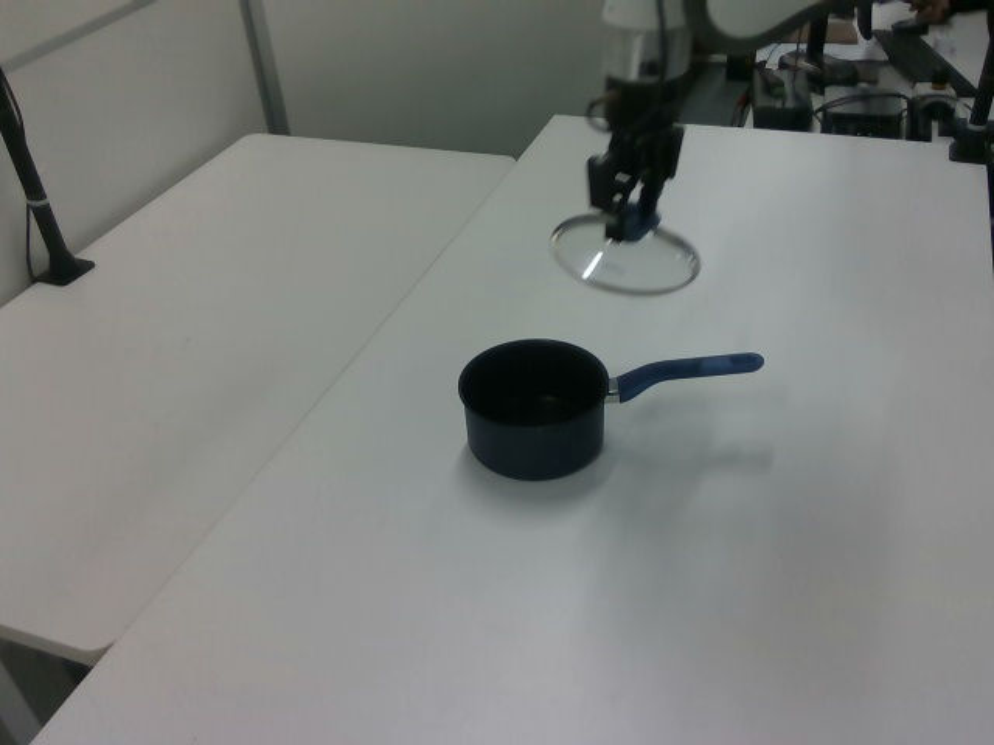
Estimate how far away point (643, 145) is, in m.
0.98
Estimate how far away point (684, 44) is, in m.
0.90
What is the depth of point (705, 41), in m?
0.81
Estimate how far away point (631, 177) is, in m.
0.98
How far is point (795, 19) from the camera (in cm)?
77.8
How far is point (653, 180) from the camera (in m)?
1.04
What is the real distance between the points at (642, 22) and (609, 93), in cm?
8.4
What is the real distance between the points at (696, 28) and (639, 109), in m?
0.13
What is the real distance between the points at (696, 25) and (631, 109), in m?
0.14
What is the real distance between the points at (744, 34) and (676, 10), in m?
0.12
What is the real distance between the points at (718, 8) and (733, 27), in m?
0.02
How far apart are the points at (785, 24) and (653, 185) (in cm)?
27.9
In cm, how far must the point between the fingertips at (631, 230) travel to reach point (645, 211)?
3.0
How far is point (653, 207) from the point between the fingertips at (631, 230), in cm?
3.5
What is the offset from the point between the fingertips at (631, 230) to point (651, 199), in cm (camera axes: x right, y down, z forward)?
2.2, -3.4, -0.3
